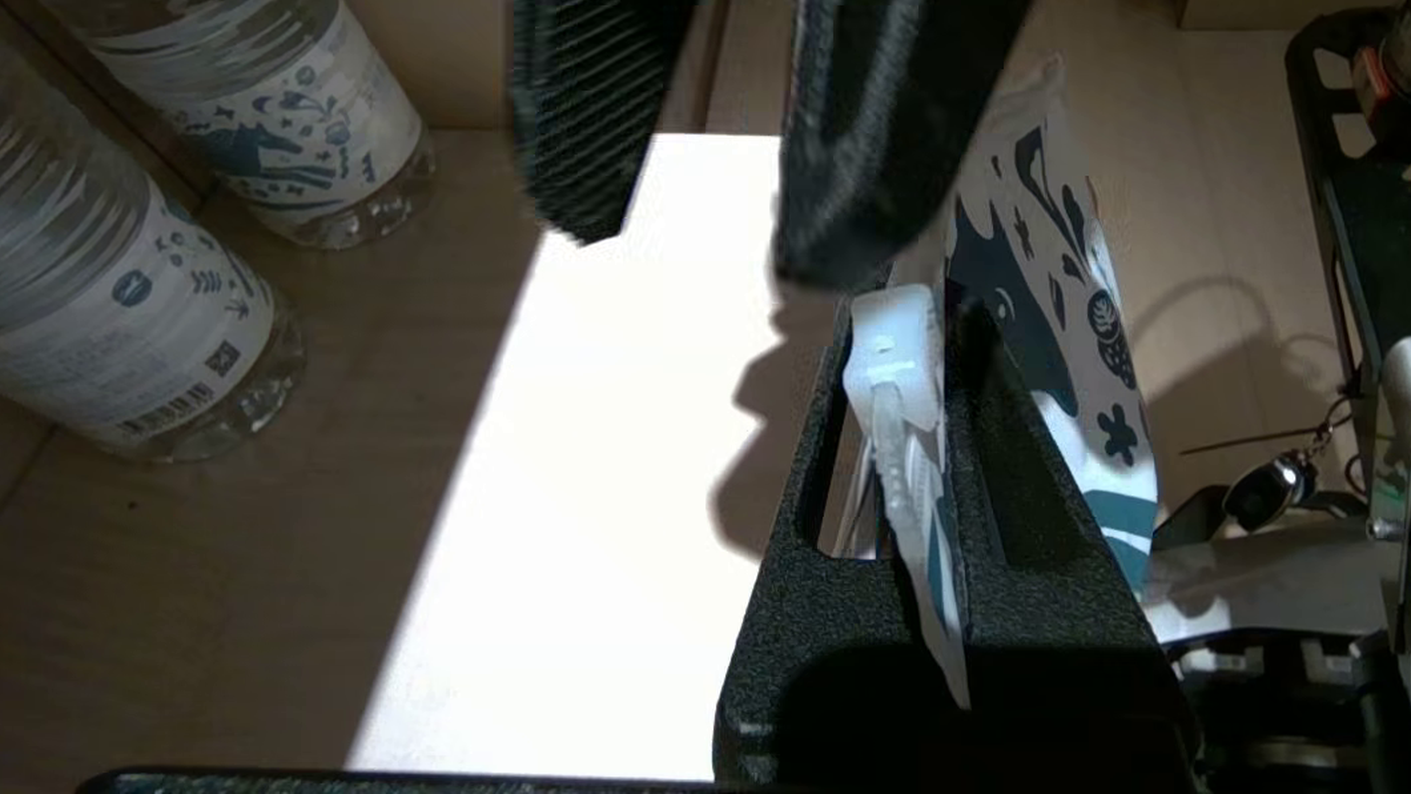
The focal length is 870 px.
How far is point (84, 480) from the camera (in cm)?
23.5
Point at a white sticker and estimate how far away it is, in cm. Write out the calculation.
Position in the image: (137, 356)
Edge pixels: (84, 289), (199, 413)
Apparent size = √((199 − 84)² + (413 − 289)²) = 169 px
True size ≈ 4.0 cm
Distance from the camera = focal length × true size ÷ apparent size = 870 × 4.0 ÷ 169 = 20.6 cm
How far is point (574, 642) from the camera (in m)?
0.21
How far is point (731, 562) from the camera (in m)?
0.22
